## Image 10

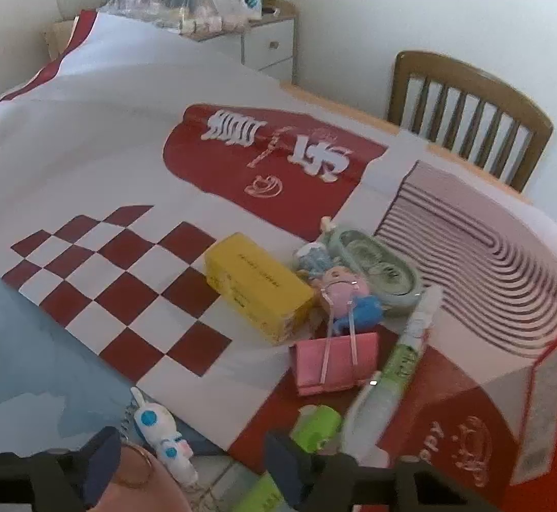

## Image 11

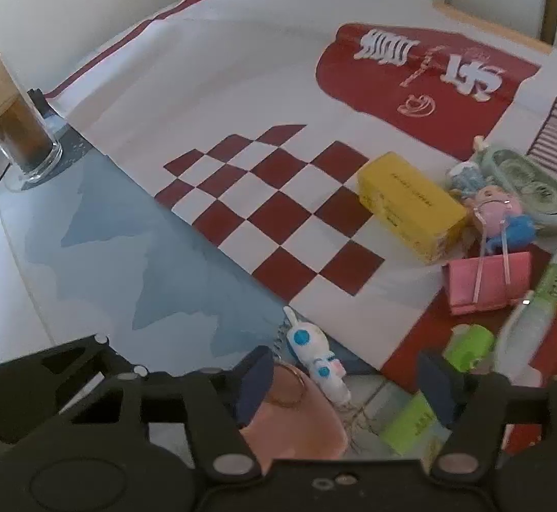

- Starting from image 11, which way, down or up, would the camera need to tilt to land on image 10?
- up
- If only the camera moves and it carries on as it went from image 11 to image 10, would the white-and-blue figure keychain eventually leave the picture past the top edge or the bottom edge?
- the bottom edge
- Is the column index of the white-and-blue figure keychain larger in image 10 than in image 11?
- no
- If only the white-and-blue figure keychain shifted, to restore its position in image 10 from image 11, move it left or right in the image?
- left
